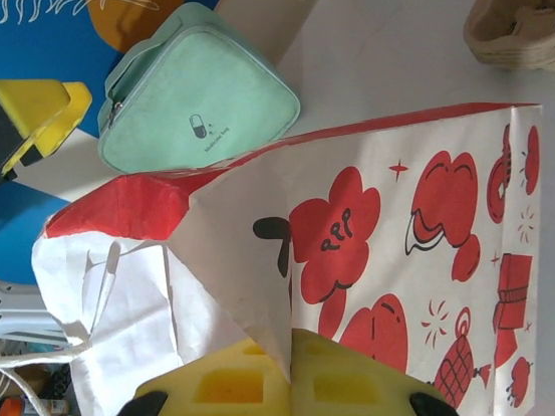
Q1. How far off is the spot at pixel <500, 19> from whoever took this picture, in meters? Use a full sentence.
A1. The spot at pixel <500, 19> sits 0.401 m from the camera.

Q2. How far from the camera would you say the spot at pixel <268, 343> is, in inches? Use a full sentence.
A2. Along the camera's viewing axis, the spot at pixel <268, 343> is 2.9 in out.

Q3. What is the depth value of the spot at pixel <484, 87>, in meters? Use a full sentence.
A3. The spot at pixel <484, 87> has a depth from the camera of 0.435 m.

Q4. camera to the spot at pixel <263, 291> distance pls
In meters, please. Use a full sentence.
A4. The distance between the lens and the spot at pixel <263, 291> is 0.075 m.

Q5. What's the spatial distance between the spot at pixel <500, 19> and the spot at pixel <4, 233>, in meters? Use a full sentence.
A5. As the crow flies, the spot at pixel <500, 19> to the spot at pixel <4, 233> is 0.776 m.

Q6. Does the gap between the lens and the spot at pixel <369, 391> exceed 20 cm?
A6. nope

